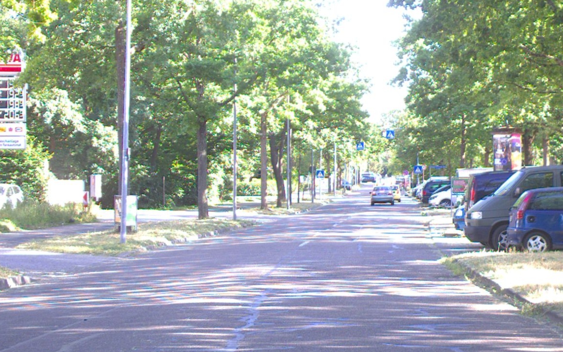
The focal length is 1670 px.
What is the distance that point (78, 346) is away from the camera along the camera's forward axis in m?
16.6

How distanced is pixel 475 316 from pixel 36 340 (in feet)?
17.6

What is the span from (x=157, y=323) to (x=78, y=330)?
0.89m

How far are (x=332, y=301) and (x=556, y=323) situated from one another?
4065 millimetres

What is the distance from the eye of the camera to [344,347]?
15.8m

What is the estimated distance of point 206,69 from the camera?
61164mm

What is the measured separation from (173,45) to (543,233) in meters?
23.7

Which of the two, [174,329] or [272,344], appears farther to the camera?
[174,329]

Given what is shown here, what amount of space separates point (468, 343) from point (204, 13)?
36261 millimetres

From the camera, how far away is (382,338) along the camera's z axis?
16734 mm

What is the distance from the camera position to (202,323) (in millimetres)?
18678

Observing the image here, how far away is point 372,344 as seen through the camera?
16.1 meters

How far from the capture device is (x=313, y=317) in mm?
19404

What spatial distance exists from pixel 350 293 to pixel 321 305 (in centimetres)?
274

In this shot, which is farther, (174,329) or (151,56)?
(151,56)

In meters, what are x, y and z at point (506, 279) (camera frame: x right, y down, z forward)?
(3.50, 1.60, 25.84)

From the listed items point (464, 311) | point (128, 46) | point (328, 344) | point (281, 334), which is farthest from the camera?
point (128, 46)

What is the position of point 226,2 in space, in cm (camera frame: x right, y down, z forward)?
(-165, -519, 5044)

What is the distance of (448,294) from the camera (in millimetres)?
23916

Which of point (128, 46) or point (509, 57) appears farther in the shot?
point (509, 57)

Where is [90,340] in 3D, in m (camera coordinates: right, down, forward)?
(-1.95, 1.67, 17.09)

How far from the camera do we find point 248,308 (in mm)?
20792

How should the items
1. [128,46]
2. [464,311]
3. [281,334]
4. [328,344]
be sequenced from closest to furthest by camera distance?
[328,344] → [281,334] → [464,311] → [128,46]
